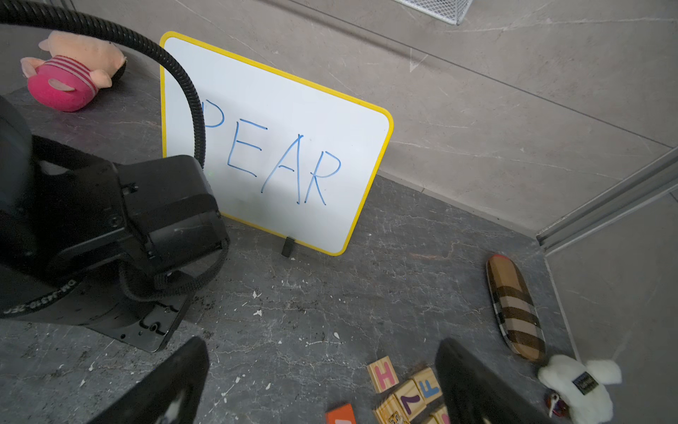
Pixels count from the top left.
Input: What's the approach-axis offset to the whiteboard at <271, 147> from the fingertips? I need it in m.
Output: About 0.259m
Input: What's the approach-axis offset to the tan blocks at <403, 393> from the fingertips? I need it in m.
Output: About 0.108m
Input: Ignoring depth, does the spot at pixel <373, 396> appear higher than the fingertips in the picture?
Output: No
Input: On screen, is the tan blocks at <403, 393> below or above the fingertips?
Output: Below
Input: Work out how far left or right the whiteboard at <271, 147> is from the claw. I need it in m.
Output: Left by 0.077m
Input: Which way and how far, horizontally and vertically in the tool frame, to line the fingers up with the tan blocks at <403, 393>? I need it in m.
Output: Right by 0.094m; down by 0.232m
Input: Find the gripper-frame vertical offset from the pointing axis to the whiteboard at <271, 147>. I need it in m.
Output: Up by 0.018m
